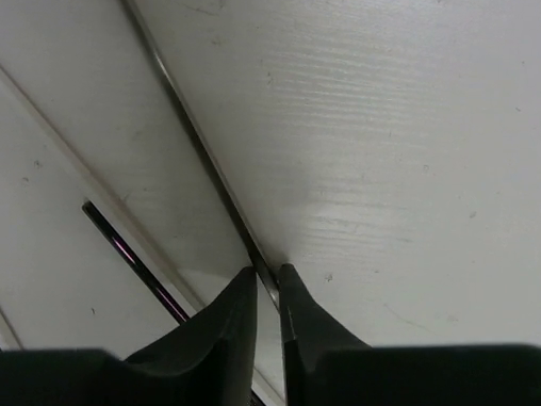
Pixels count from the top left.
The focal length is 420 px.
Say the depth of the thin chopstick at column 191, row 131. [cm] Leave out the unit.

12.4

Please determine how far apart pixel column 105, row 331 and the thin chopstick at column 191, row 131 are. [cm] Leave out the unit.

8.9

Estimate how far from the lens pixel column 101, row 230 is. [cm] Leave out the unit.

13.8

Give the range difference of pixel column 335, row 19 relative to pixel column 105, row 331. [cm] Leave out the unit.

-5.0

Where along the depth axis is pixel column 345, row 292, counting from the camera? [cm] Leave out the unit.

16.2

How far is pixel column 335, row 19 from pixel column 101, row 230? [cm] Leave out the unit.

9.6

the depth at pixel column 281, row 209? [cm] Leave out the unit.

14.0

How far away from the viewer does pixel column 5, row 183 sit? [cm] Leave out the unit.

12.7

